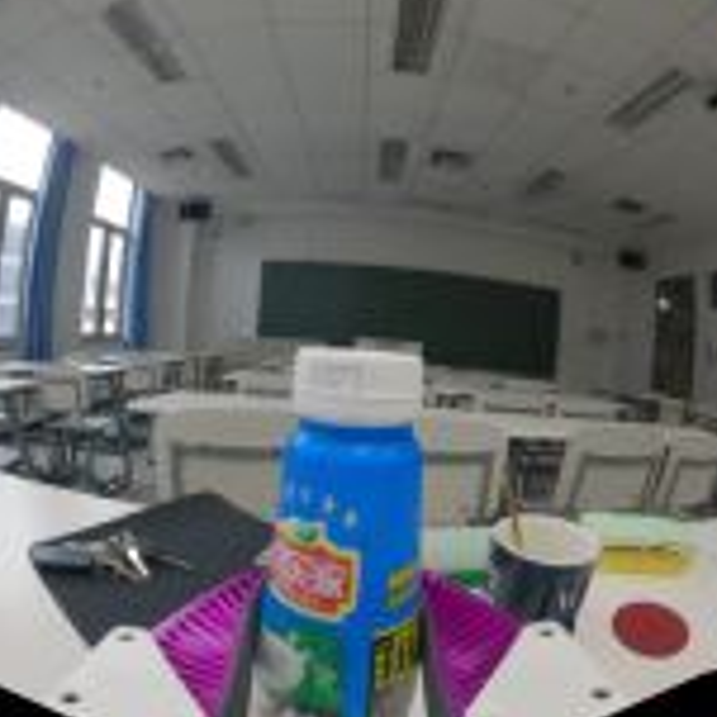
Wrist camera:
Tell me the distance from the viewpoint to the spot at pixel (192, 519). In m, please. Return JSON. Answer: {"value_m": 0.41}
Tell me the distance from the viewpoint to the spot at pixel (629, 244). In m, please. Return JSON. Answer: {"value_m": 4.97}
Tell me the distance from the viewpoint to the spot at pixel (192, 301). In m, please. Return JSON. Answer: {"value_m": 5.17}
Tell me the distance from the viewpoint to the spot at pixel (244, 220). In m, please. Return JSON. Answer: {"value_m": 5.22}
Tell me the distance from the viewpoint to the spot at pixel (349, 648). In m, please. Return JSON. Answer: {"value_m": 0.10}
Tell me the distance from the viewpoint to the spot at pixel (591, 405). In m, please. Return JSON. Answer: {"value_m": 2.05}
